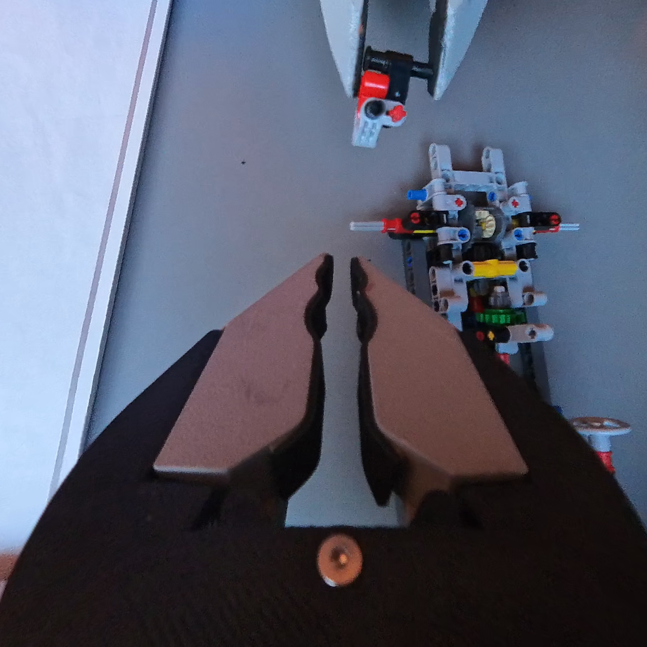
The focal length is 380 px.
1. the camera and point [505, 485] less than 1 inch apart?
no
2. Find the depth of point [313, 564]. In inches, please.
roughly 2.1 inches
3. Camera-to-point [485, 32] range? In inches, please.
roughly 8.5 inches
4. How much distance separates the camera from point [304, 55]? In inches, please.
roughly 7.5 inches
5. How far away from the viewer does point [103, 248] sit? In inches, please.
roughly 6.4 inches
